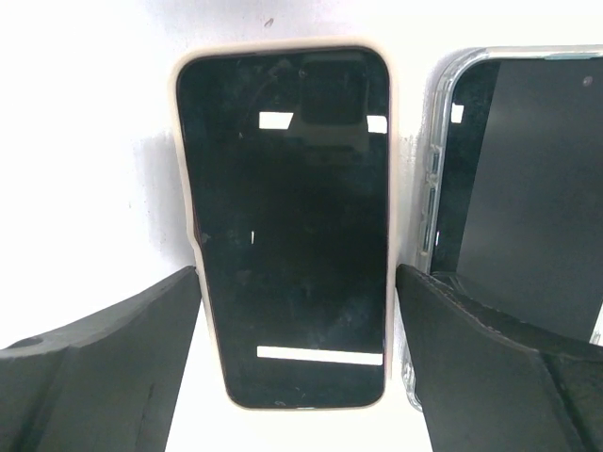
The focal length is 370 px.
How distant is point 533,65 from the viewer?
0.12 m

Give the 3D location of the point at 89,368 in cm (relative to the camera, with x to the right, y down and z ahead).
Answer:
(-4.2, 2.7, 7.2)

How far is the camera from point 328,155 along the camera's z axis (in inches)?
4.91

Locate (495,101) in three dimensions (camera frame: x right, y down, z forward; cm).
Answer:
(6.3, -4.2, 11.9)

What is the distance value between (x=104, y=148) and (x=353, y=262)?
103mm

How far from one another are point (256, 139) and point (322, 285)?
0.194ft

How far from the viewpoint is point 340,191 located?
0.13 metres

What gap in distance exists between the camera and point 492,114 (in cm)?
12.1

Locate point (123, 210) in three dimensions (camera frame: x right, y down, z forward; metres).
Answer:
(-0.071, -0.008, 0.145)

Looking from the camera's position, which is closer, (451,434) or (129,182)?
(451,434)

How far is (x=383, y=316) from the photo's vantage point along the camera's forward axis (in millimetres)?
145

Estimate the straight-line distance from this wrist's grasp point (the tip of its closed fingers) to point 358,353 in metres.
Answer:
0.04

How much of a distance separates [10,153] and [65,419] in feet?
0.39

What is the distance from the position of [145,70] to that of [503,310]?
16.2 cm

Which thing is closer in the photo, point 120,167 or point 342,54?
point 342,54

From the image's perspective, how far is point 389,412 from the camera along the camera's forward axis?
17.6cm

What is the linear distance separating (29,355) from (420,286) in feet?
0.34

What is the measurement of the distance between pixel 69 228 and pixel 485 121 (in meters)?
0.16

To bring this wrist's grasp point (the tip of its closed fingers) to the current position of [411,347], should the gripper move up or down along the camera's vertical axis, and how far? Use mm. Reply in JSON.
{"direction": "down", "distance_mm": 24}

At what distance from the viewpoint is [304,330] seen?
0.15m

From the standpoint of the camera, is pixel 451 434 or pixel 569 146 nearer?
pixel 451 434

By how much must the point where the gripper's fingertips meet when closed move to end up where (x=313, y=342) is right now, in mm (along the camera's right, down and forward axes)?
(6, 28, 1)

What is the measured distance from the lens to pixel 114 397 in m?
0.08

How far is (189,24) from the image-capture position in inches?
4.79

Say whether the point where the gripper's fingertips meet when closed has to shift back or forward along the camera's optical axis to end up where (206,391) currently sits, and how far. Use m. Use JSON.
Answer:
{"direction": "forward", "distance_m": 0.025}

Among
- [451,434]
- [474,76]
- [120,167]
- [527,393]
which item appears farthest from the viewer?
[120,167]

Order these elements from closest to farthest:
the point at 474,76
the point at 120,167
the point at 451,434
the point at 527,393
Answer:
the point at 527,393 → the point at 451,434 → the point at 474,76 → the point at 120,167
